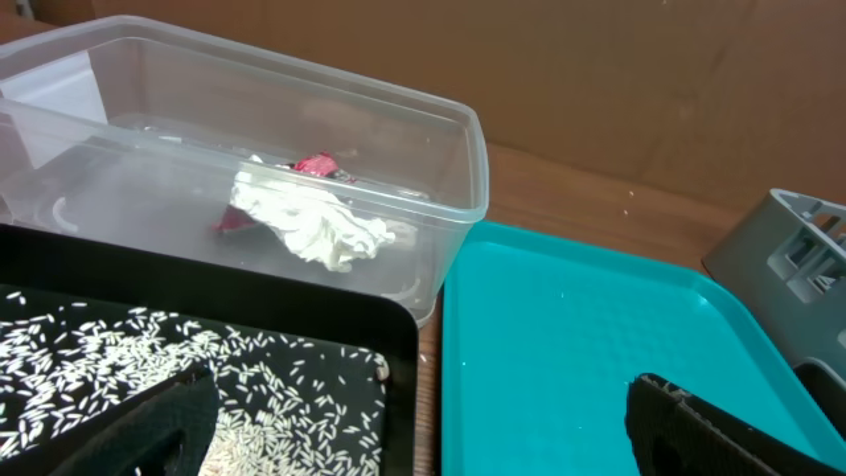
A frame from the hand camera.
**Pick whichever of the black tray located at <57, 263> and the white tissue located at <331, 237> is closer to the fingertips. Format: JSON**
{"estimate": "white tissue"}

